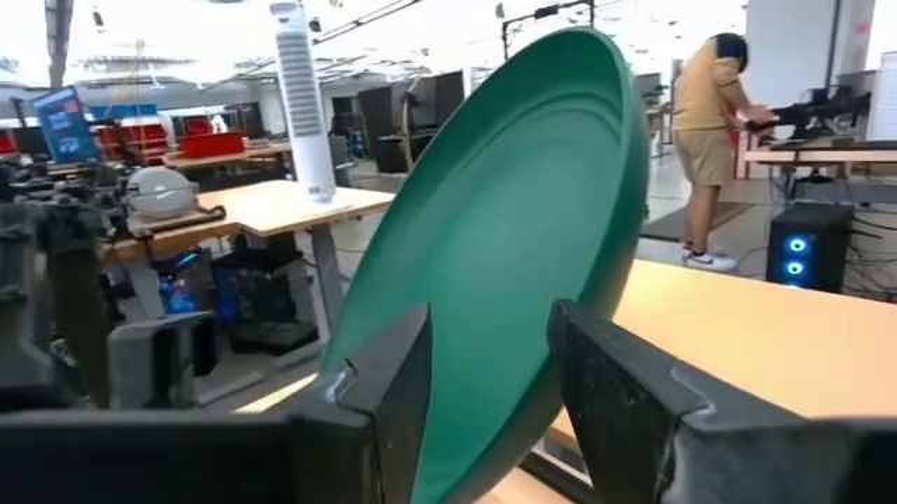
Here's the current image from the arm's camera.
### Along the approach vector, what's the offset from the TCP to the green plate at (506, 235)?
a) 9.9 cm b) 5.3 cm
a) 9.9 cm

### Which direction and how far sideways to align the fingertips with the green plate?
1.5 cm to the right

